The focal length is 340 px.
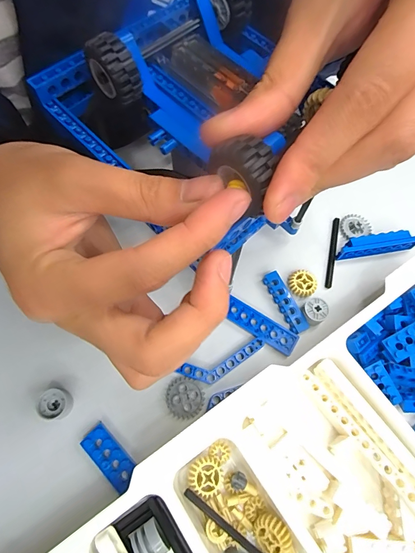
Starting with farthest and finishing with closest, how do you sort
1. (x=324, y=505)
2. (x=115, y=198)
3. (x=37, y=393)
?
(x=37, y=393)
(x=324, y=505)
(x=115, y=198)

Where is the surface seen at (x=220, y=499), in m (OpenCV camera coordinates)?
(0.007, 0.125, 0.189)

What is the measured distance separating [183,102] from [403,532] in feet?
0.837

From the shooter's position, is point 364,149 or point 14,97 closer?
point 364,149

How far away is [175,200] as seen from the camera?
0.415 ft

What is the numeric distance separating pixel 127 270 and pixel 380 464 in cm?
18.1

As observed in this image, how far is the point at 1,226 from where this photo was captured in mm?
130

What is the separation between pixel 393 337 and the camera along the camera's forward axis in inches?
8.64

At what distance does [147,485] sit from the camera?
0.174 meters

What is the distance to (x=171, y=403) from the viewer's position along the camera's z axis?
217mm

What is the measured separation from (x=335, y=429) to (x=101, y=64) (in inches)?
9.43

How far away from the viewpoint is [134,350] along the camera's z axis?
0.123m

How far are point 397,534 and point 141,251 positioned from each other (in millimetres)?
207

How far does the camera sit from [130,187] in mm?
129

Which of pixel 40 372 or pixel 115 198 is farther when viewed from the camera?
pixel 40 372

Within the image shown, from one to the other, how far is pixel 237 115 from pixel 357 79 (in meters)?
0.038

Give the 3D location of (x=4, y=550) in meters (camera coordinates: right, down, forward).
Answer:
(-0.111, 0.150, 0.185)

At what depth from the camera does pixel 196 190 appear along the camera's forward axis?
0.405ft

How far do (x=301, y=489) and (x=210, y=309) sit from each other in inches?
5.70

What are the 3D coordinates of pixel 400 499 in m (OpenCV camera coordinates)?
(0.107, 0.124, 0.188)

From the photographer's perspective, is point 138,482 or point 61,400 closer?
point 138,482

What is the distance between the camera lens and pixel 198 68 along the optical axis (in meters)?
0.162

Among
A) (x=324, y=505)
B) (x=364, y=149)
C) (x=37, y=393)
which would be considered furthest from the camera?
(x=37, y=393)
